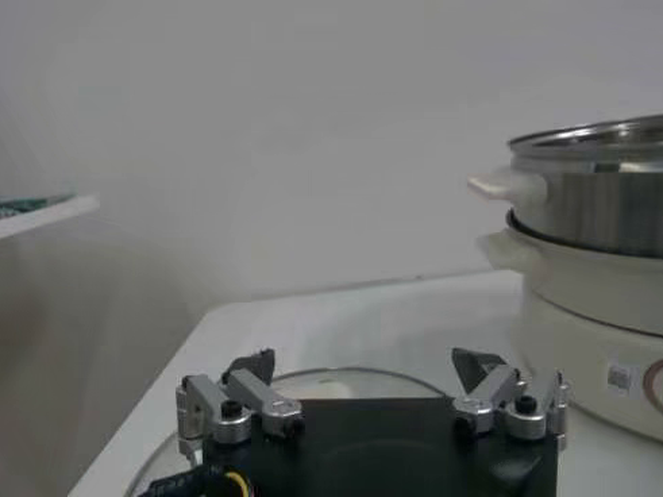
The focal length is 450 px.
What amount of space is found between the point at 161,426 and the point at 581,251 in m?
0.405

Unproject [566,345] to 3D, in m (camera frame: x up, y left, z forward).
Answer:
(-0.079, -0.192, 0.355)

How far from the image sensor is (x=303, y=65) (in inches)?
25.23

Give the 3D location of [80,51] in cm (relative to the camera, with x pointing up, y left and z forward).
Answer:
(28.5, 36.4, 64.9)

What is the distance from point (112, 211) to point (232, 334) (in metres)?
0.292

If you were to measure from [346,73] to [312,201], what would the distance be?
0.194 m

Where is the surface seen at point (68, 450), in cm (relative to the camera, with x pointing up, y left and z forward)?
(-37.9, 49.4, 83.3)

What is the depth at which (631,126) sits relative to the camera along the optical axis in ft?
1.567

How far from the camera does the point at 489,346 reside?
48.8 cm

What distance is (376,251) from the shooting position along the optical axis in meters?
0.711

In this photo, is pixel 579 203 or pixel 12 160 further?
pixel 12 160

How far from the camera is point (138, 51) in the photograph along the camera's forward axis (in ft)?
2.119

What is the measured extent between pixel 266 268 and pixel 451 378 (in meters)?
0.378

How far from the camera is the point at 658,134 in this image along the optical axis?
47.2 cm

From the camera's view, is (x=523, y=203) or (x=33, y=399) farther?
(x=33, y=399)

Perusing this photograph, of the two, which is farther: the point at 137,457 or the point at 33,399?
the point at 33,399

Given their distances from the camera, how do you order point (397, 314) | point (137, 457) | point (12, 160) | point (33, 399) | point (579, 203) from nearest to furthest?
1. point (579, 203)
2. point (137, 457)
3. point (397, 314)
4. point (12, 160)
5. point (33, 399)

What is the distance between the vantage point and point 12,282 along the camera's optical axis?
2.460 ft

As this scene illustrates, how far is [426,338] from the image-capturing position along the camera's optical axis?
52.7cm

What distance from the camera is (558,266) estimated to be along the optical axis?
13.64 inches

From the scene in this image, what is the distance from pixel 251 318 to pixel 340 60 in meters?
0.396

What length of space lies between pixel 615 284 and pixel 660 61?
500 millimetres

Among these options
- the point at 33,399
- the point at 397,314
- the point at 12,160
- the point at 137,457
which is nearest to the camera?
the point at 137,457
